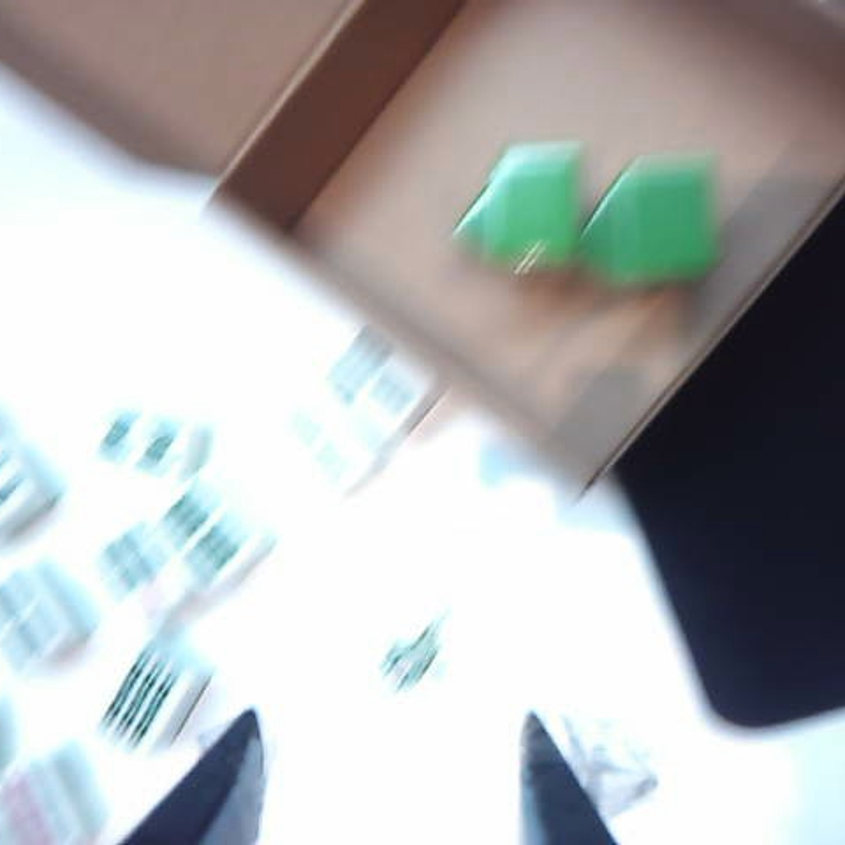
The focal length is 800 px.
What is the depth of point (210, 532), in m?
0.348
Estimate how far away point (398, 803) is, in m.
0.347
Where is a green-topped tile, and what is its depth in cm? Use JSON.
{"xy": [650, 233], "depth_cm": 29.4}
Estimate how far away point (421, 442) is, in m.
0.355
